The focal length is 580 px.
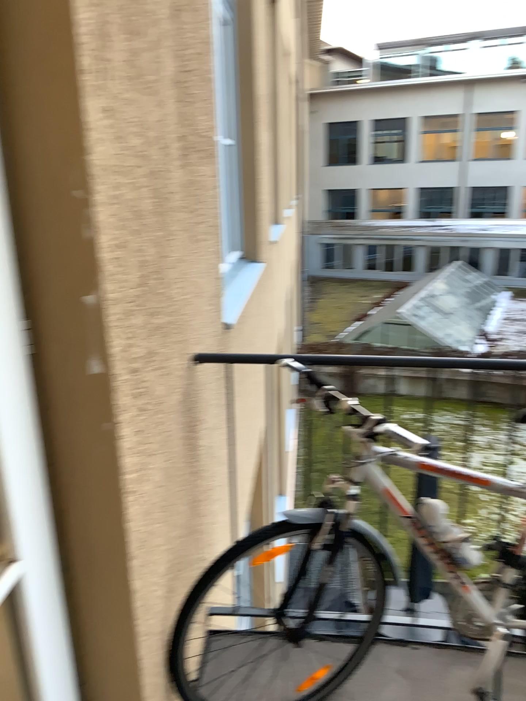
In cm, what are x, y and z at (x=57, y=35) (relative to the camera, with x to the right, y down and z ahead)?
(-34, -51, 96)

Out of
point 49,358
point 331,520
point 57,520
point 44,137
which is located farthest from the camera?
point 331,520

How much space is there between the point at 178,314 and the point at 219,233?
2115 mm

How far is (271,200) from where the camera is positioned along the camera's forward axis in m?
4.47

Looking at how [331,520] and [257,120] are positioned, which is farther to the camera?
[257,120]

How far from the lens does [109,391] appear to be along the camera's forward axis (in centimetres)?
113

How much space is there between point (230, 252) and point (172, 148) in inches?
89.8

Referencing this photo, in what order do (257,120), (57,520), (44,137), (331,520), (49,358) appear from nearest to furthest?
(44,137) → (49,358) → (57,520) → (331,520) → (257,120)

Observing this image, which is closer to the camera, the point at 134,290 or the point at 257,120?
the point at 134,290

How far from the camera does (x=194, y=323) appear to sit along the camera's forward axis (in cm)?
188

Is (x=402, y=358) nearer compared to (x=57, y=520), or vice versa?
(x=57, y=520)

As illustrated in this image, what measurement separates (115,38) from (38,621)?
1.12 metres

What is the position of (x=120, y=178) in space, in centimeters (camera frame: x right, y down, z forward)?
(-28, -33, 116)

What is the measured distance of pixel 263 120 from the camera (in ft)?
13.9

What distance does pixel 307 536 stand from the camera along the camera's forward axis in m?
1.60

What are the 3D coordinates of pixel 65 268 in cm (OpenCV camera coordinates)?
(-36, -14, 107)

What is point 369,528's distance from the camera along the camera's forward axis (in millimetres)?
1710

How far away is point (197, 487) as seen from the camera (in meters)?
1.92

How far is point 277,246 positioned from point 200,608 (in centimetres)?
325

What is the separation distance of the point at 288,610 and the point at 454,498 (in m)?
0.65

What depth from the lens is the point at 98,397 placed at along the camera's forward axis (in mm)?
1129

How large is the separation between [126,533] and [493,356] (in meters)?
1.20

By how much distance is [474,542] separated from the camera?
179 centimetres
